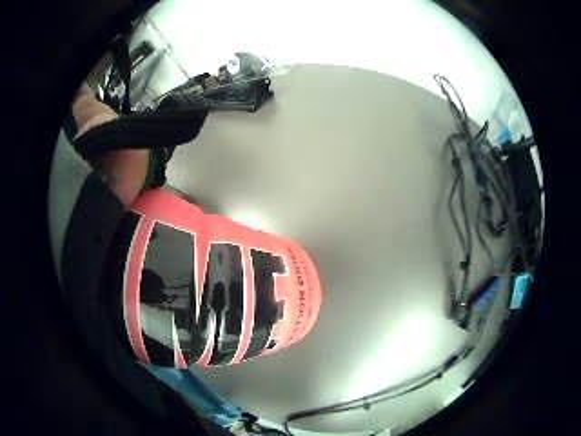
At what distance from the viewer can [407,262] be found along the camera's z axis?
0.098m

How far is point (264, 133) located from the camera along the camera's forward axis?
170mm

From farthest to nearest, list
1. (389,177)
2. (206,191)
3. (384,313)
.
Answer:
(206,191)
(389,177)
(384,313)

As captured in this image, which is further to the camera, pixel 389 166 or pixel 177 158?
pixel 177 158

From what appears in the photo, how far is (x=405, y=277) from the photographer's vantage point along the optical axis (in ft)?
0.310

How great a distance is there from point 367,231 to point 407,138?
0.138 meters

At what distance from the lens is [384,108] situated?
0.494ft

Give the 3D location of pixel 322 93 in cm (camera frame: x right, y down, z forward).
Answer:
(4.5, -19.2, 17.9)

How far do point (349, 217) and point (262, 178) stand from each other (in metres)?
0.100

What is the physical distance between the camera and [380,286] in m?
0.100

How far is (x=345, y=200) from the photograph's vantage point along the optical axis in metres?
0.125

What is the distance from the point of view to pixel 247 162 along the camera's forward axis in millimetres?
160

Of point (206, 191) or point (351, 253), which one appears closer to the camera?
point (351, 253)

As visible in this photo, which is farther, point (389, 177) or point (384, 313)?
point (389, 177)

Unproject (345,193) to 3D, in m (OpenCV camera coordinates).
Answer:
(0.049, -0.016, 0.127)

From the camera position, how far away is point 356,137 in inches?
5.63

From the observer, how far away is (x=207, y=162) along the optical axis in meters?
0.179

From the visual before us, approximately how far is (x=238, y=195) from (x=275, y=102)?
169 mm

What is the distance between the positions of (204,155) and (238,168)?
0.283 feet

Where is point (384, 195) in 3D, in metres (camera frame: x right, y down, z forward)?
(0.087, -0.014, 0.119)

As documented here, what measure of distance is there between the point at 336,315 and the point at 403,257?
81mm

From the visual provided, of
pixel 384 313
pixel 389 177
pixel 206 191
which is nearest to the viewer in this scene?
pixel 384 313

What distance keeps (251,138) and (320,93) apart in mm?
139
